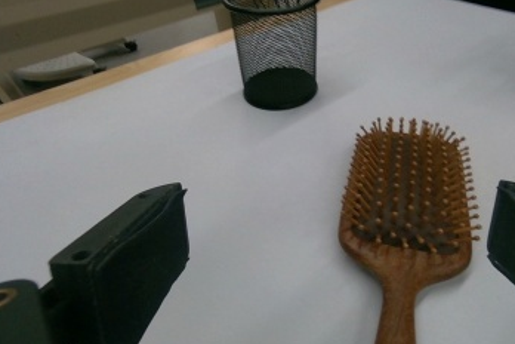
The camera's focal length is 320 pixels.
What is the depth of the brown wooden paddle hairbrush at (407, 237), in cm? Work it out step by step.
True size ≈ 7.8 cm
Edges: (339, 228), (469, 246)
Size in pixels = √((469 - 339)² + (246 - 228)²) = 131 px
Distance = focal length · true size / size in pixels = 320 · 7.8 / 131 = 19.1 cm
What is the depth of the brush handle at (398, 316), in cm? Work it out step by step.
True size ≈ 1.6 cm
Edges: (381, 316), (414, 317)
Size in pixels = √((414 - 381)² + (317 - 316)²) = 33 px
Distance = focal length · true size / size in pixels = 320 · 1.6 / 33 = 15.5 cm
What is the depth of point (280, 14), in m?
0.27
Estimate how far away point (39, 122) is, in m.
0.34
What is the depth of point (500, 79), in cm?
35.7
